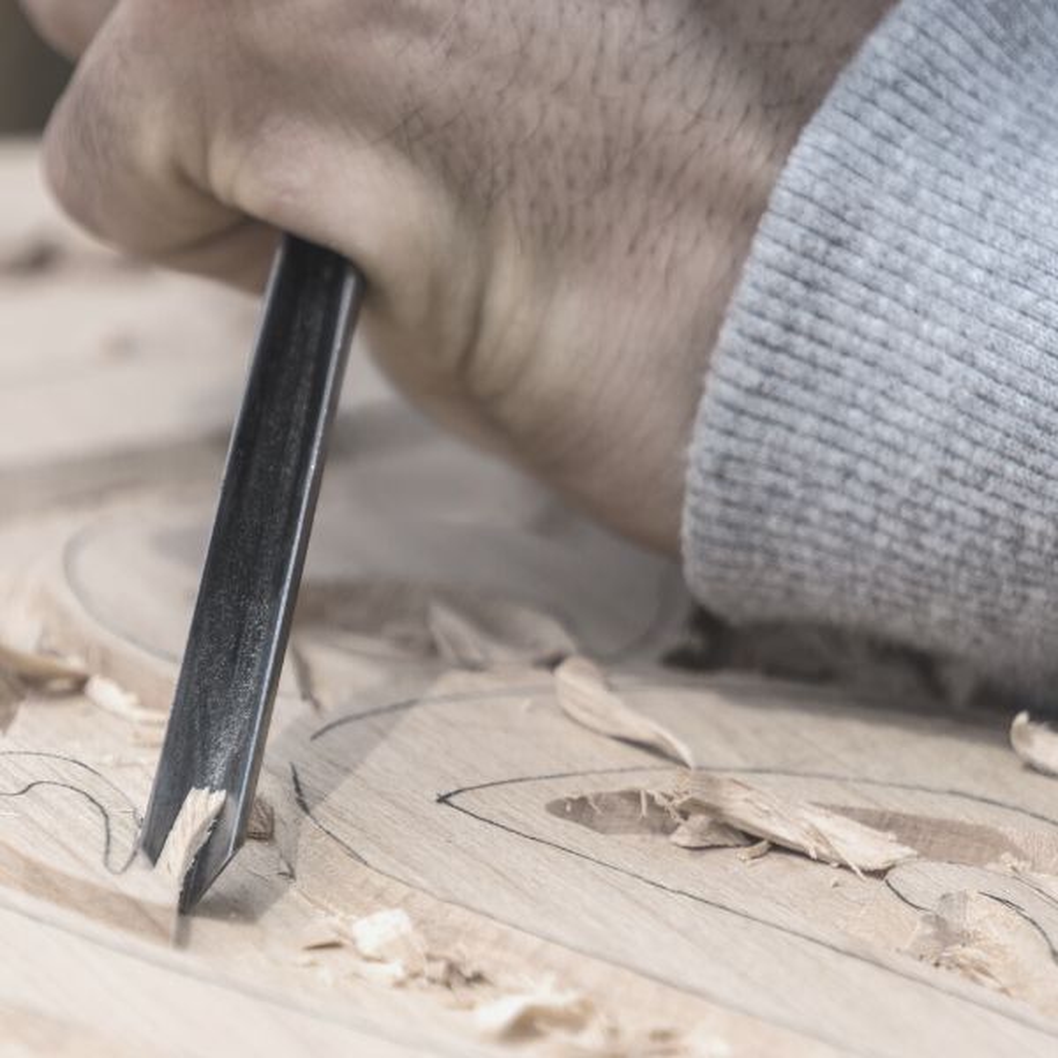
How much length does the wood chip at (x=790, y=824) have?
Around 0.030 meters, longest side.

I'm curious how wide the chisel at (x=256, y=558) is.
That'd be about 0.012 meters.

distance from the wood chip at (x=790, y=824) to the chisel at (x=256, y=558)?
That's roughly 0.074 meters.

